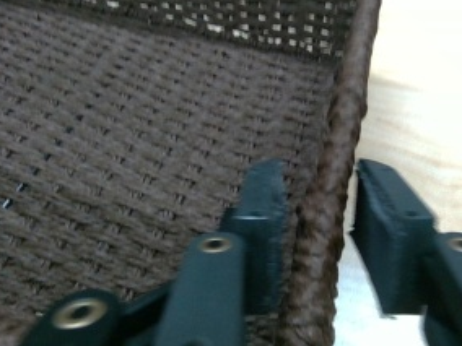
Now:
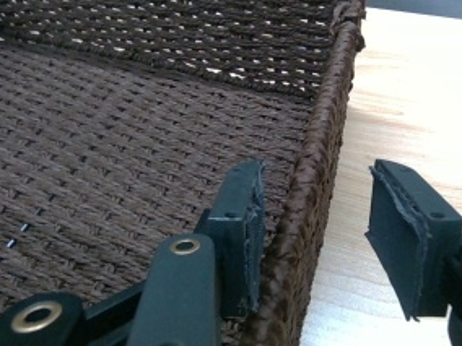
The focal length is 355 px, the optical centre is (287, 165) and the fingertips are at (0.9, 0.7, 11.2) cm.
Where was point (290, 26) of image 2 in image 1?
out of view
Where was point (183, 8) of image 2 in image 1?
out of view
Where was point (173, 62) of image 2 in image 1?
[171, 19]
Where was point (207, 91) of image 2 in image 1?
[209, 50]
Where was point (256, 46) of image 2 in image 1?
[262, 0]
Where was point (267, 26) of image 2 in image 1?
out of view
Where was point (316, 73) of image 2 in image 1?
[326, 30]
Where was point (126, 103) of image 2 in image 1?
[122, 60]
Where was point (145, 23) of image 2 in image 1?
out of view
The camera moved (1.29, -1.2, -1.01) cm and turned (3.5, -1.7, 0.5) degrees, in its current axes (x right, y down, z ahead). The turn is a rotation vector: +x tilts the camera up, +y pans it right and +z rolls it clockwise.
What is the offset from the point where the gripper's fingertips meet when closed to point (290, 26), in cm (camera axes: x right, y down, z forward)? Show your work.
In image 1: out of view, so can't triangulate
Depth ≈ 25.6 cm
Right of the camera = (x − centre x) × depth ÷ focal length = (290 − 287) × 25.6 ÷ 355 = 0.2 cm
Down from the camera = (y − centre y) × depth ÷ focal length = (26 − 165) × 25.6 ÷ 355 = -10.0 cm
Offset = (right, down, depth) − fingertips = (0.2, -10.0, 25.6) − (0.9, 0.7, 11.2) = (-0.7, -10.7, 14.4) cm
Between the fingers? no
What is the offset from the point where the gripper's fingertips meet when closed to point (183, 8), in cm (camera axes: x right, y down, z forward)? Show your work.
In image 1: out of view, so can't triangulate
Depth ≈ 27.1 cm
Right of the camera = (x − centre x) × depth ÷ focal length = (183 − 287) × 27.1 ÷ 355 = -7.9 cm
Down from the camera = (y − centre y) × depth ÷ focal length = (8 − 165) × 27.1 ÷ 355 = -12.0 cm
Offset = (right, down, depth) − fingertips = (-7.9, -12.0, 27.1) − (0.9, 0.7, 11.2) = (-8.8, -12.7, 15.9) cm
Between the fingers? no
